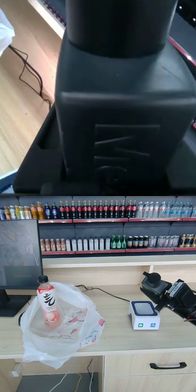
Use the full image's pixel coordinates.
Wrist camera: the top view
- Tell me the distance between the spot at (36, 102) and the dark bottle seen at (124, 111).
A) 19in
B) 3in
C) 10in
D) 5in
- A)
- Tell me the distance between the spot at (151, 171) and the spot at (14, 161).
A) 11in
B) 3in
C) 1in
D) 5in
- A)
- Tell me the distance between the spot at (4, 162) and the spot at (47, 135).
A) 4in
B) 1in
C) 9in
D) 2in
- C)
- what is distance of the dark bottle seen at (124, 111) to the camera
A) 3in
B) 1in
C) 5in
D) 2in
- D)
